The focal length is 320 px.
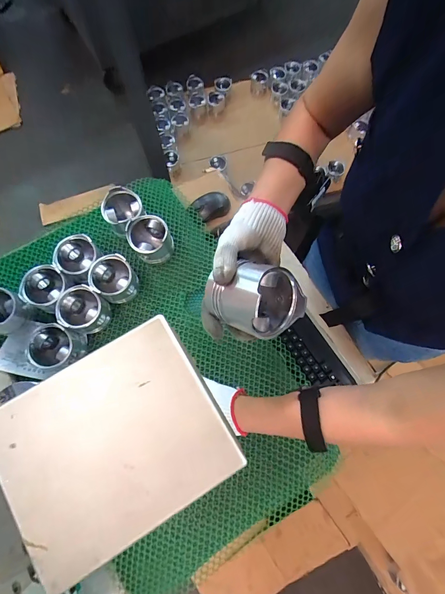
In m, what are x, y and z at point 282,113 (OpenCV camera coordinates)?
(0.279, -0.849, 1.470)

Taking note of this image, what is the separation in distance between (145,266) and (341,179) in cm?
108.4

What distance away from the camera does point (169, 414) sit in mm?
173

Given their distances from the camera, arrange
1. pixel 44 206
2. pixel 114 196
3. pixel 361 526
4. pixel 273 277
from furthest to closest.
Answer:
pixel 44 206 > pixel 361 526 > pixel 114 196 > pixel 273 277

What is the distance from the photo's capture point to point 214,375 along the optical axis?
584mm

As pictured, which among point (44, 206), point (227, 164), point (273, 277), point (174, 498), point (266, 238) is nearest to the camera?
point (174, 498)

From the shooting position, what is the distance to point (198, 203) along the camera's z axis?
0.733 meters

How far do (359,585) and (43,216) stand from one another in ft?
6.822

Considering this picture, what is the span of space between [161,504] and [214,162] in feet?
4.486

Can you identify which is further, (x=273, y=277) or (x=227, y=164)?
(x=227, y=164)

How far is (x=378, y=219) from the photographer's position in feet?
1.026

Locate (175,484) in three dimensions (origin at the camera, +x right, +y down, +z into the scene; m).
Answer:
(-0.025, 0.097, 0.165)

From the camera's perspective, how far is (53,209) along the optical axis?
5.026 feet

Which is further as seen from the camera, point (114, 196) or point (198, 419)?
point (114, 196)

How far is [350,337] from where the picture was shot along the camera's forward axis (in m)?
0.695

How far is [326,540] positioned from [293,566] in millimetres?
150

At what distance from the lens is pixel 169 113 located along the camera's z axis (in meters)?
1.463

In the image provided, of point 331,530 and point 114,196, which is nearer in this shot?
point 114,196

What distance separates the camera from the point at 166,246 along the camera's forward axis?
1.951 feet

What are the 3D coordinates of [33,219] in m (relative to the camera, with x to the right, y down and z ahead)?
(-0.884, -0.363, 1.483)

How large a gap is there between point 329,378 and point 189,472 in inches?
22.46

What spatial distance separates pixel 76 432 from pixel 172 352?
0.213ft

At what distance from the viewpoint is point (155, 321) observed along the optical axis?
0.185 metres
